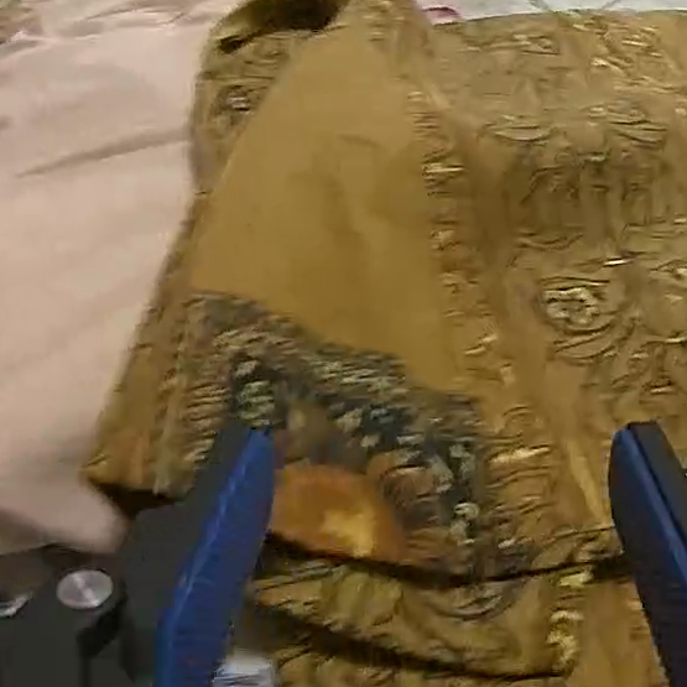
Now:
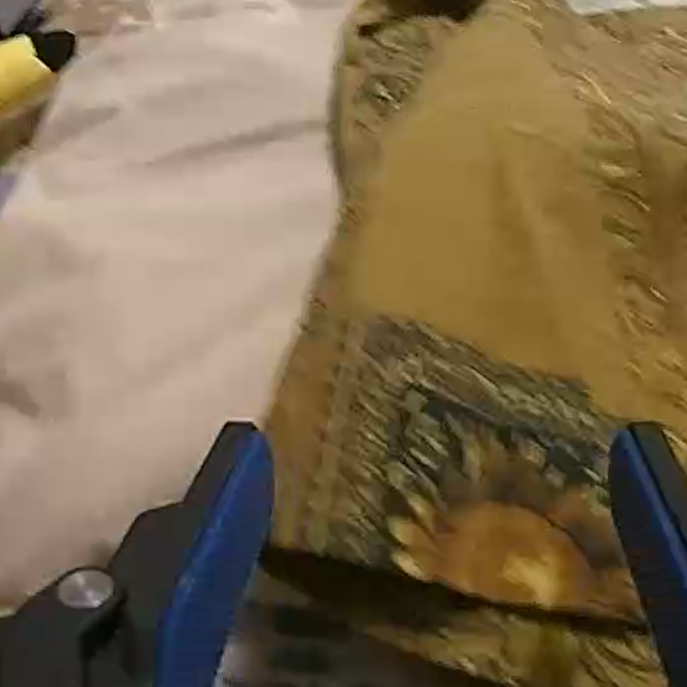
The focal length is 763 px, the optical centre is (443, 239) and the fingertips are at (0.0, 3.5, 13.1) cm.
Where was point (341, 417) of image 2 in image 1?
[181, 384]
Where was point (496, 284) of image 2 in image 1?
[324, 271]
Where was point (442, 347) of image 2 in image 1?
[271, 326]
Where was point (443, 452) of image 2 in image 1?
[270, 416]
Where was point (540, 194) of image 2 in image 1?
[368, 192]
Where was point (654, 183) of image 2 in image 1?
[478, 180]
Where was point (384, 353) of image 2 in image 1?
[220, 330]
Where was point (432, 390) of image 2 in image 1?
[261, 363]
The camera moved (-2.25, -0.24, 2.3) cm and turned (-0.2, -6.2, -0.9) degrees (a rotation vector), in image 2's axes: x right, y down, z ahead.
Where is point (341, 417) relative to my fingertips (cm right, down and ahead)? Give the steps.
Same point in image 1: (181, 384)
Lens distortion: too large to triangulate
Depth by eye ≈ 14.4 cm
Right of the camera ≈ -2.0 cm
Down from the camera ≈ 3.5 cm
From the fingertips = (right, down, depth) - fingertips = (-2.0, 3.5, 14.4) - (0.0, 3.5, 13.1) = (-2.0, 0.0, 1.3) cm
Would closing now pinch that exact spot? maybe
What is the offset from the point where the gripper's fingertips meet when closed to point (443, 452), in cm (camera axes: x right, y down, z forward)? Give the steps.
Same point in image 1: (270, 416)
Lens distortion: too large to triangulate
Depth by eye ≈ 14.3 cm
Right of the camera = (x - centre x) × depth / focal length = (443 - 443) × 14.3 / 763 = 0.0 cm
Down from the camera = (y - centre y) × depth / focal length = (452 - 239) × 14.3 / 763 = 4.0 cm
From the fingertips = (right, down, depth) - fingertips = (0.0, 4.0, 14.3) - (0.0, 3.5, 13.1) = (0.0, 0.5, 1.2) cm
Would closing now pinch that exact spot? maybe
